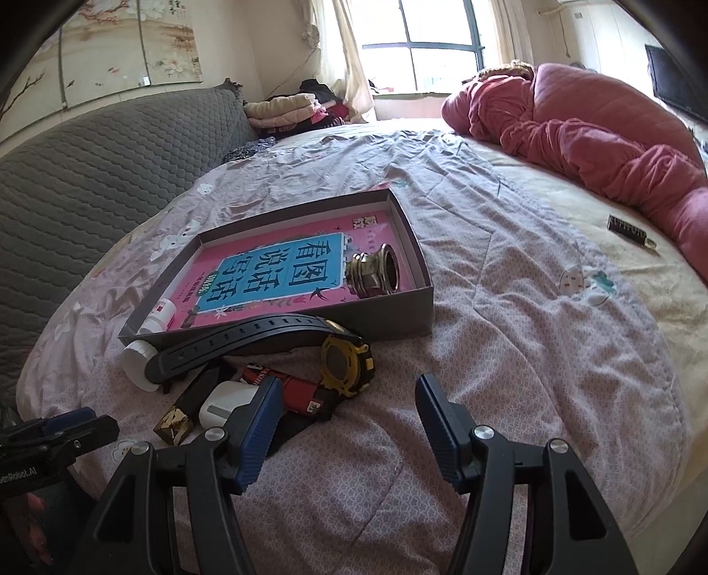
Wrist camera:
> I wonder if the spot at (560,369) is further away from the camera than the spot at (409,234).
no
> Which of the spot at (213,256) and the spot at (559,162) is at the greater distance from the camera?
the spot at (559,162)
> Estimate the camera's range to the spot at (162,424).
~14.8 cm
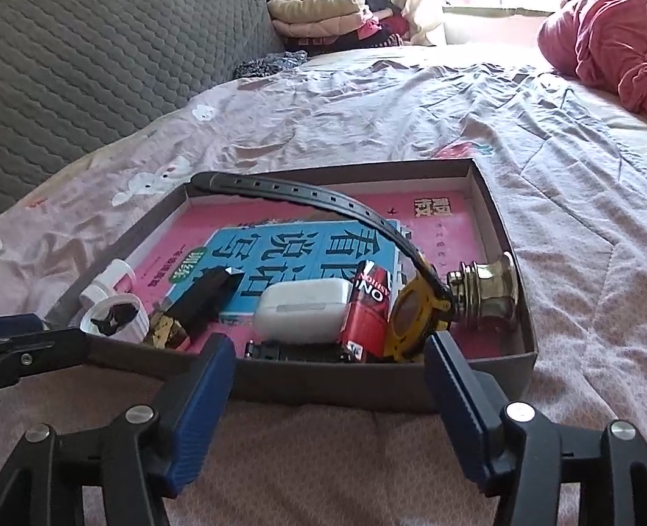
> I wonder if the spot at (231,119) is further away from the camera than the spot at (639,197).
yes
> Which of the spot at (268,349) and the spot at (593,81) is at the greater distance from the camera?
the spot at (593,81)
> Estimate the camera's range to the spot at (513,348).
~16.1 cm
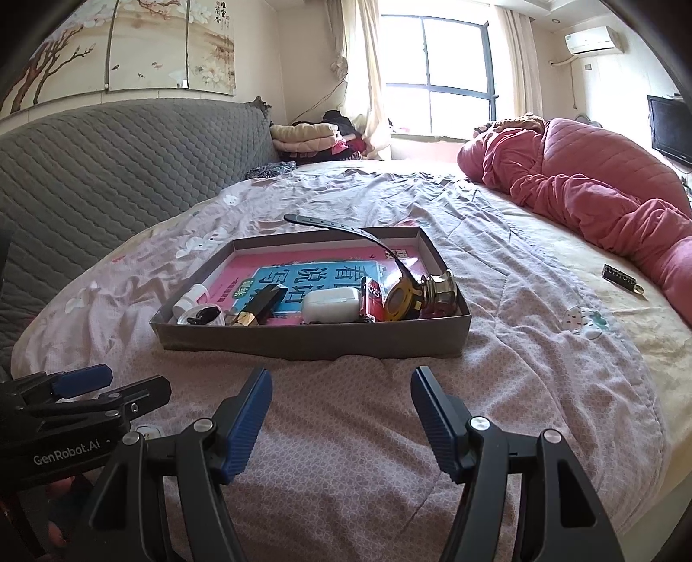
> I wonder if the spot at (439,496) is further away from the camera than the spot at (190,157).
no
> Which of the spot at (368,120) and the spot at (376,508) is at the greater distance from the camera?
the spot at (368,120)
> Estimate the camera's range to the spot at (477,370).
~17.9 cm
